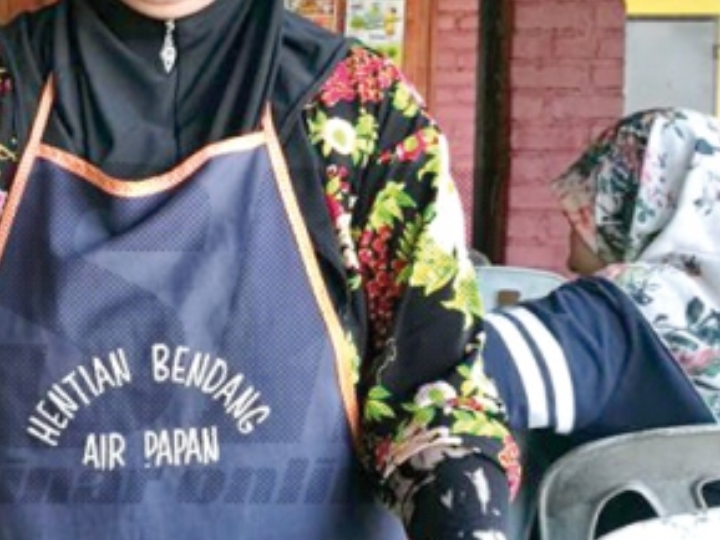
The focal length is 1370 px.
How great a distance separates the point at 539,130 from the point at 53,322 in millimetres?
3672

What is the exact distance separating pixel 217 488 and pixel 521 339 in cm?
78

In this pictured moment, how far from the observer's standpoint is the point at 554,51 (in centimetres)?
476

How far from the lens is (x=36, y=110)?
1.33 meters

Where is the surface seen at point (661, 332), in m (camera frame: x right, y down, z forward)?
(0.44, 0.09, 2.06)

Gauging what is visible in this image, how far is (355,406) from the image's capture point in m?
1.36

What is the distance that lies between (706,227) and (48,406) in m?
1.24

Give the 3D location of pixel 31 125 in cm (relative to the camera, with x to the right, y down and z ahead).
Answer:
(-32, -14, 133)

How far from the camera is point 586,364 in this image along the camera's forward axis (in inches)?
79.3

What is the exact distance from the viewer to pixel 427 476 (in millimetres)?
1263

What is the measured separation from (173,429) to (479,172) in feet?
13.0

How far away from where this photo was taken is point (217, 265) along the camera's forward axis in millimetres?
1320

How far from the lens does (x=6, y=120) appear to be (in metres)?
1.32

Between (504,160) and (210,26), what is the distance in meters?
3.57

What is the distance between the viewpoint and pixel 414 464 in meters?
1.29

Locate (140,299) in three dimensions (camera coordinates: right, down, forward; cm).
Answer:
(-21, 3, 129)

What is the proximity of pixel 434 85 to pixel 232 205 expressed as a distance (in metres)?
6.71

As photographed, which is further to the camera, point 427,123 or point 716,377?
point 716,377

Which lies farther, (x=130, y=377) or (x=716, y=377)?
(x=716, y=377)

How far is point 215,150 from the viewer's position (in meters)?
1.35

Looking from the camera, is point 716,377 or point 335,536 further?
point 716,377
